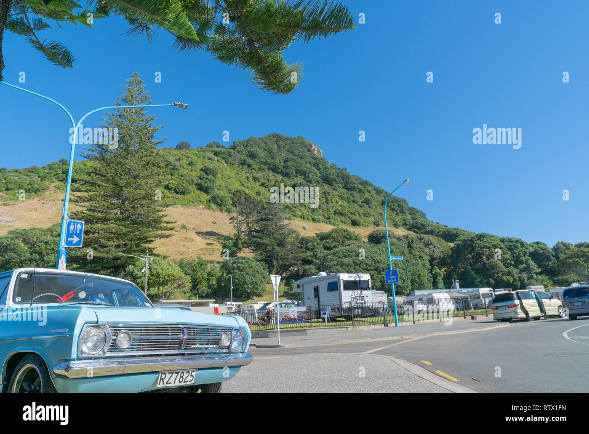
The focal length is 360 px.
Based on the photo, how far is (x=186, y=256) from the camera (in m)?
61.7

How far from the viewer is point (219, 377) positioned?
137 inches

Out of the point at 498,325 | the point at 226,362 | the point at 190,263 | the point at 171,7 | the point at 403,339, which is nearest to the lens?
the point at 171,7

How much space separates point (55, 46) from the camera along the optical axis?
13.3 feet

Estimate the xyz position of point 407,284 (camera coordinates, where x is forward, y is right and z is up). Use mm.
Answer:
(52406, 16660, -9883)

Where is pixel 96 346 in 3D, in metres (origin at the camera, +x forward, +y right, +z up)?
(2.73, -1.52, -0.99)

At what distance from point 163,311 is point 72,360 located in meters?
0.89

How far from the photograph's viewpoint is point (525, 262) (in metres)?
67.9

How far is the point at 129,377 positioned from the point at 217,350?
1.00 m

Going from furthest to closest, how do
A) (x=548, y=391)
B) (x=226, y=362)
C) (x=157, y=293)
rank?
(x=157, y=293)
(x=548, y=391)
(x=226, y=362)

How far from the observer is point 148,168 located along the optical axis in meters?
44.9

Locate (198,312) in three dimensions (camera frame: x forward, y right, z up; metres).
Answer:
(3.69, -1.00, -0.99)

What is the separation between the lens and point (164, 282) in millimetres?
40062

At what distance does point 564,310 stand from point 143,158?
146 feet

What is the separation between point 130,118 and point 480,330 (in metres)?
45.5

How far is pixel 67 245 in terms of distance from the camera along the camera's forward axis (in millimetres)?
11680

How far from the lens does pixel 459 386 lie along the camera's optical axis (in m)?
4.82

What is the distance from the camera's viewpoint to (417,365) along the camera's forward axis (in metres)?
6.98
